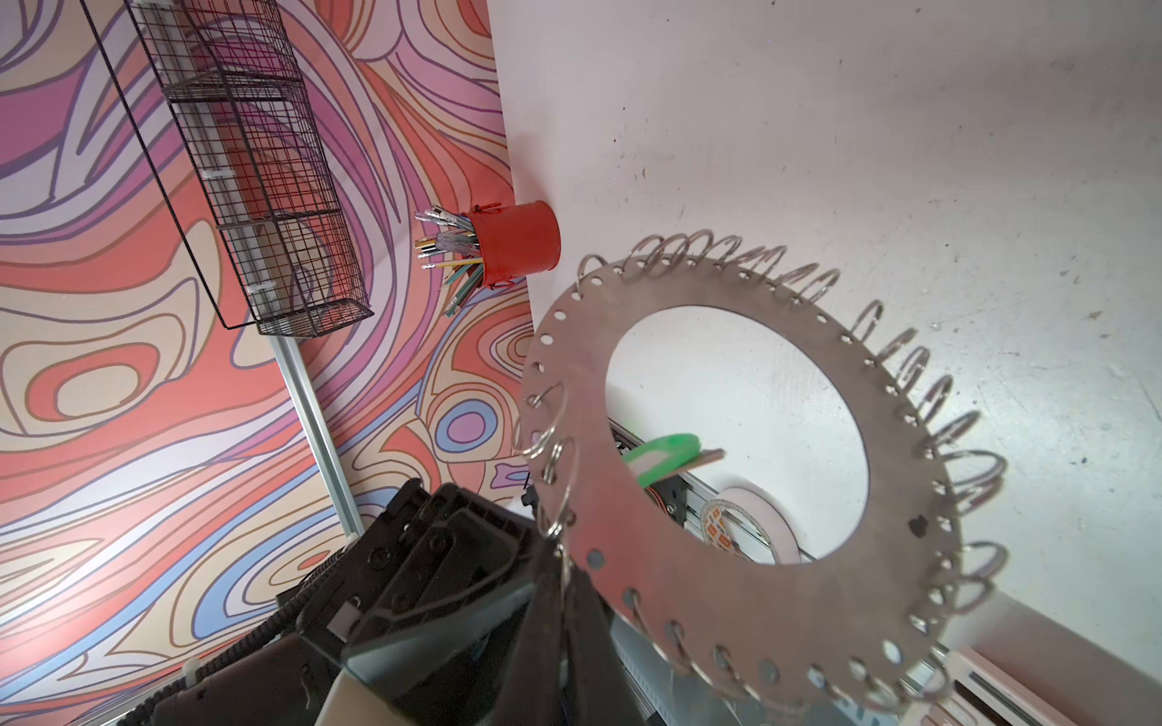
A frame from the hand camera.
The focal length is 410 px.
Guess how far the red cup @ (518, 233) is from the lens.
Estimated at 52.9 cm.

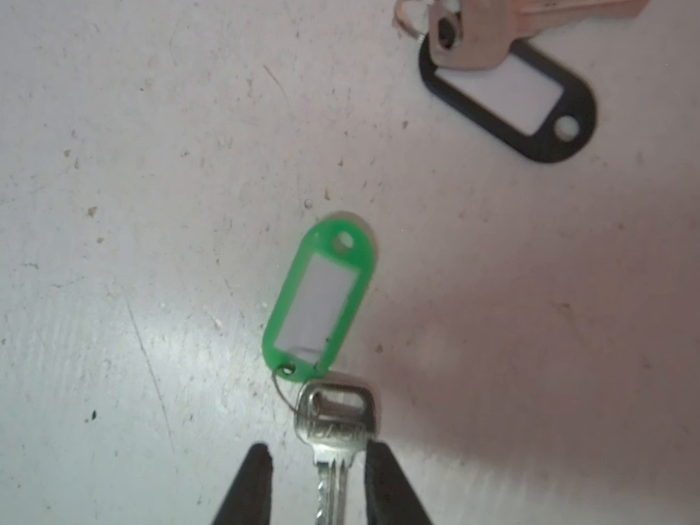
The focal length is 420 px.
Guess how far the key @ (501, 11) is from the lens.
Estimated at 10.8 cm.

